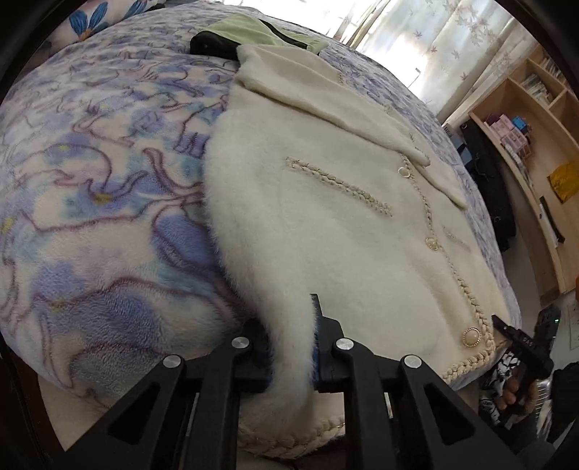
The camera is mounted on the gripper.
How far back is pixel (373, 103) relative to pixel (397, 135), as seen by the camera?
Pixel (373, 103) sits 95 millimeters further back.
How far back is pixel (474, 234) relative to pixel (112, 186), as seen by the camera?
Pixel (474, 234) sits 317 millimeters further back.
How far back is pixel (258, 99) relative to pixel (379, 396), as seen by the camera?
Pixel (258, 99) sits 178 millimeters further back.
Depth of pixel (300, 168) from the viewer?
Its depth is about 200 millimeters.
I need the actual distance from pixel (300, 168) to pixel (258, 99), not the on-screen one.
Roughly 121 millimeters.
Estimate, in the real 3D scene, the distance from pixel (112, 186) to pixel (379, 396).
Somewhere around 186 millimeters.
